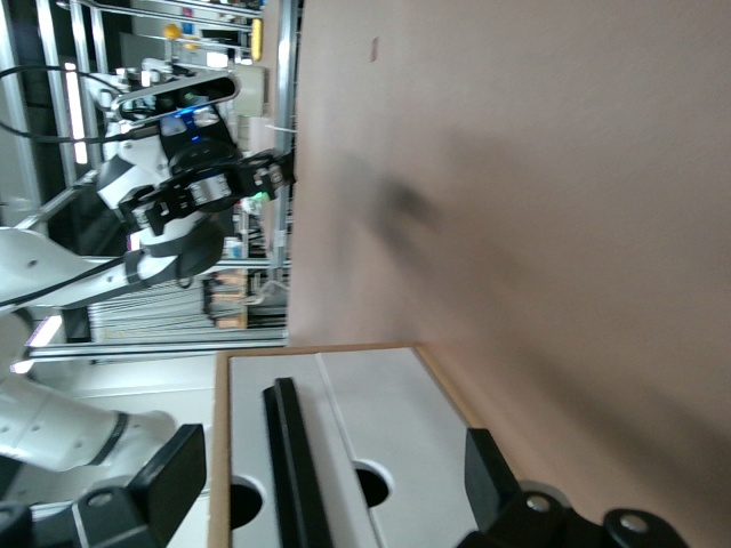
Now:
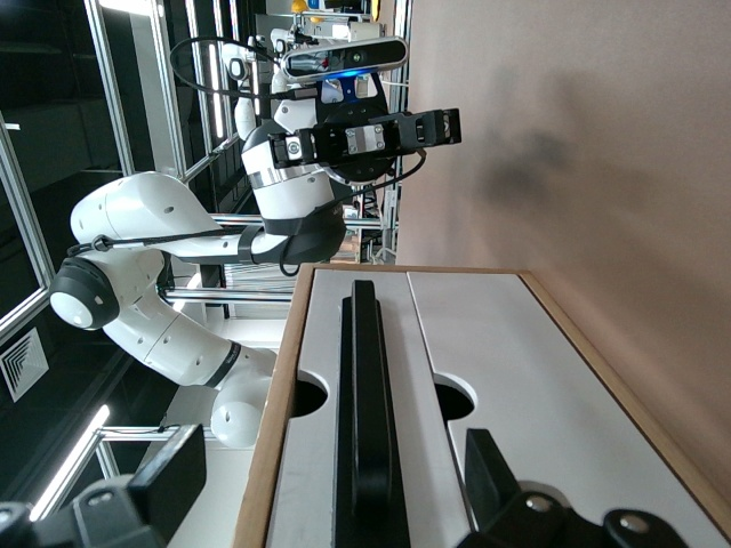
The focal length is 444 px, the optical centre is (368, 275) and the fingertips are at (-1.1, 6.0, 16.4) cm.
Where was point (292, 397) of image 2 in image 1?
[230, 505]
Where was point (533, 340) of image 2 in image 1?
[432, 417]
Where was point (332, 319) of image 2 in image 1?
[256, 413]
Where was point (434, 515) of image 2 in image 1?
out of view
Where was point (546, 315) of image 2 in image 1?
[440, 393]
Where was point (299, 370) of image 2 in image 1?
[233, 475]
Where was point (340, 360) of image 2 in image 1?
[271, 459]
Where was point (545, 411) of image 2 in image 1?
[449, 487]
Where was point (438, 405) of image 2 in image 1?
[361, 493]
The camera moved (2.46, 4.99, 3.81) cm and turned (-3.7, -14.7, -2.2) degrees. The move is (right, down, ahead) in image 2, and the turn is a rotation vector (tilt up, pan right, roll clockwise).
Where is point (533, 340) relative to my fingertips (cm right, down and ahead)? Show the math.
Same point in image 1: (432, 417)
Lens distortion: small
With the camera's turn undone = (432, 417) rotated by (3.7, 14.7, 2.2) degrees = (548, 400)
Shift in y = 400 - 340 = 60 px
Pixels from centre = 400 - 275 = 125 px
Depth = (focal length × move down - pixels from centre × move ahead) / shift = (444 × 4.99 - 125 × 3.81) / 60 = (2215.56 - 476.25) / 60 = 1739.31 / 60 = 29.0 cm
Right of the camera = (x - centre x) × depth / focal length = (533 - 368) × 29.0 / 444 = 10.8 cm
Down from the camera = (y - centre y) × depth / focal length = (340 - 275) × 29.0 / 444 = 4.2 cm
From the fingertips = (right, down, depth) - fingertips = (10.8, 4.2, 29.0) - (-1.1, 6.0, 16.4) = (11.9, -1.8, 12.6) cm
Would closing now pinch that exact spot? no
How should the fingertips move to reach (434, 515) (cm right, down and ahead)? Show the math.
Same point in image 1: out of view, so can't triangulate
Depth ≈ 18.0 cm
Right of the camera = (x - centre x) × depth / focal length = (434 - 368) × 18.0 / 444 = 2.7 cm
Down from the camera = (y - centre y) × depth / focal length = (515 - 275) × 18.0 / 444 = 9.7 cm
From the fingertips = (right, down, depth) - fingertips = (2.7, 9.7, 18.0) - (-1.1, 6.0, 16.4) = (3.8, 3.7, 1.6) cm
Would closing now pinch that exact spot? no
